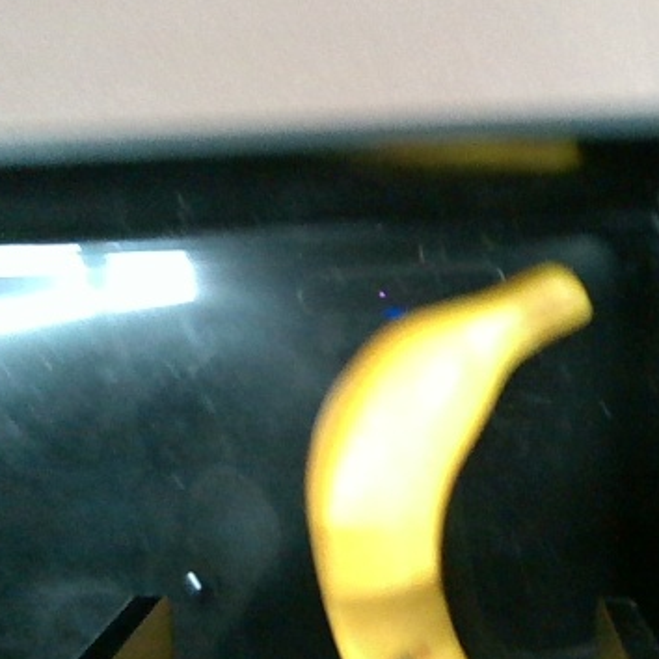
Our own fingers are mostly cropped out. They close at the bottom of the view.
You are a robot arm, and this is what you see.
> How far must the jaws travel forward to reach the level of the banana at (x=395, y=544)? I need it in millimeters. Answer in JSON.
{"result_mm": 22}
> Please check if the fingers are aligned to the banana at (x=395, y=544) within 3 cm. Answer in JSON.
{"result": true}
